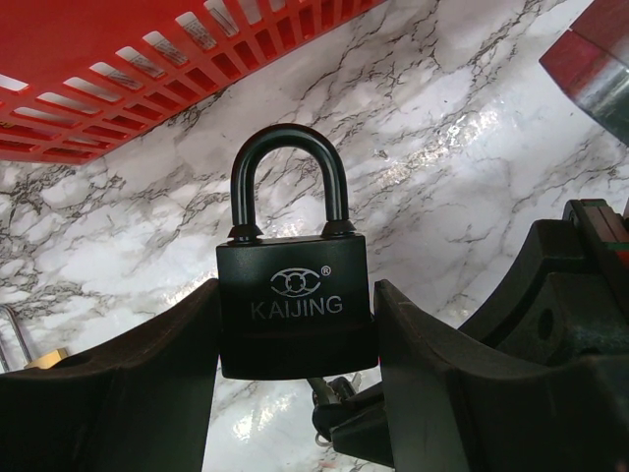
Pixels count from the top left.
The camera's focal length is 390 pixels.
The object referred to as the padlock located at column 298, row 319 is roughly 0.088 m long.
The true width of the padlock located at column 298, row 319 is 0.050 m.
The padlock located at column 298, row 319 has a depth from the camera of 0.130 m.
